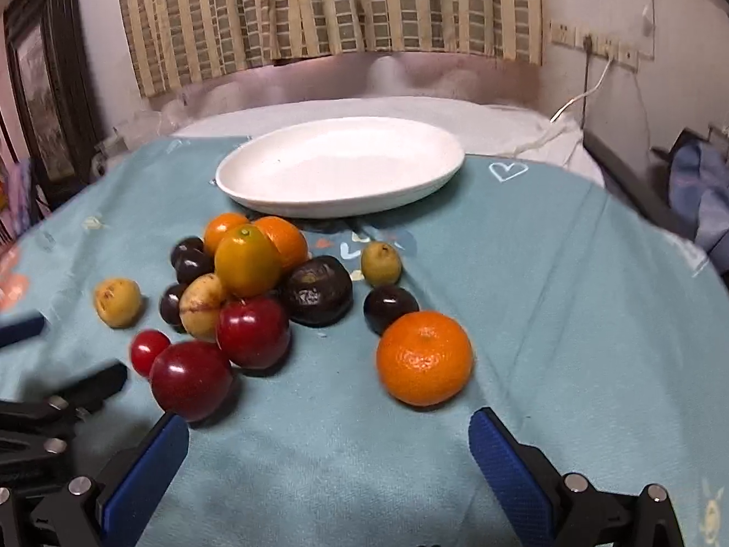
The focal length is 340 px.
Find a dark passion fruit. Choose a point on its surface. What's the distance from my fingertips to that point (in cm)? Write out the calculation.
Where the fingertips would meet: pixel (332, 409), depth ≈ 12.9 cm
Dark passion fruit: pixel (321, 290), depth ≈ 19.1 cm
Ahead = object depth - fingertip depth = 19.1 - 12.9 = 6.2 cm
Right of the fingertips ≈ -0.6 cm
Down from the fingertips ≈ -5.1 cm
Distance = sqrt(ahead^2 + right^2 + down^2) = sqrt(6.2^2 + (-0.6)^2 + (-5.1)^2) = 8.1 cm
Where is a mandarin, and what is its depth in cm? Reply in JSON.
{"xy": [425, 358], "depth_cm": 13.7}
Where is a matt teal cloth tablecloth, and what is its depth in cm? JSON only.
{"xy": [527, 287], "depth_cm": 17.7}
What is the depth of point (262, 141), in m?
0.382
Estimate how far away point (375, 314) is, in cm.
17.9
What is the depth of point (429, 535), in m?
0.105
